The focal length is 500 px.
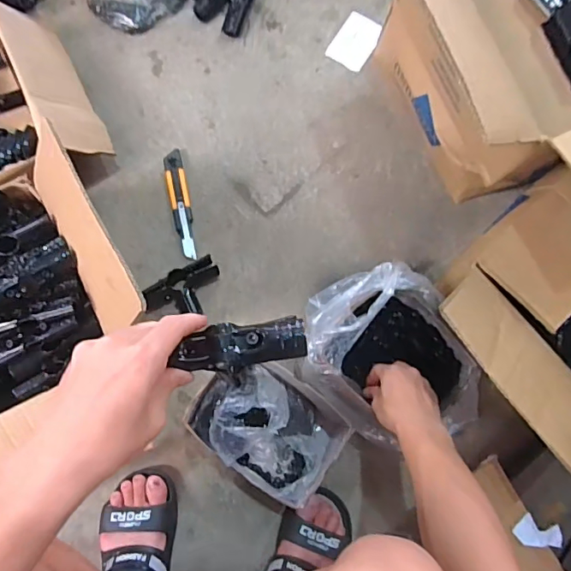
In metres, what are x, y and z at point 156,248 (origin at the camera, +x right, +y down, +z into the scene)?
(-0.219, -0.056, 0.814)

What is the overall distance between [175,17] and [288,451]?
768 millimetres

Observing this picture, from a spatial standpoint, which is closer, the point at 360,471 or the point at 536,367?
the point at 536,367

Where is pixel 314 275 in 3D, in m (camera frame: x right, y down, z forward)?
(0.039, -0.010, 0.826)

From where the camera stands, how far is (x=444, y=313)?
0.618 metres

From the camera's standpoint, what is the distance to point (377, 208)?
2.857ft

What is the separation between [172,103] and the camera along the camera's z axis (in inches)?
35.01

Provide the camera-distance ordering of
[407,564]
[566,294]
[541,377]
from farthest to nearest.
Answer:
1. [566,294]
2. [541,377]
3. [407,564]

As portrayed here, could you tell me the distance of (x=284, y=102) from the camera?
91.6 cm

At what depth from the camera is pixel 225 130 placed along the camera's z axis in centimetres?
88.6

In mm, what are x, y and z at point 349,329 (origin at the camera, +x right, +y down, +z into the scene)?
(81, 65, 690)

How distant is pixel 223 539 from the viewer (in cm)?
70.4

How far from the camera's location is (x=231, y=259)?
82.3 cm

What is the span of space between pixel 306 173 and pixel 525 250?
0.351 metres

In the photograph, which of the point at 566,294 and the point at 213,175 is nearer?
the point at 566,294

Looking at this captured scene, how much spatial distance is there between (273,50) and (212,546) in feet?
2.745

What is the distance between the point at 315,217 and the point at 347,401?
1.037 ft

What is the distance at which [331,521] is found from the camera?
0.710 m

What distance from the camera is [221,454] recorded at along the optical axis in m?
0.643

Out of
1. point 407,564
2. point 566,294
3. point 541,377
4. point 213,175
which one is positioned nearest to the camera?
point 407,564

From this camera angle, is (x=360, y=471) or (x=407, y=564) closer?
(x=407, y=564)

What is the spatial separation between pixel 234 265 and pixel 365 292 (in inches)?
8.71

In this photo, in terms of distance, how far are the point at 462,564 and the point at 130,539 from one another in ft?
1.482
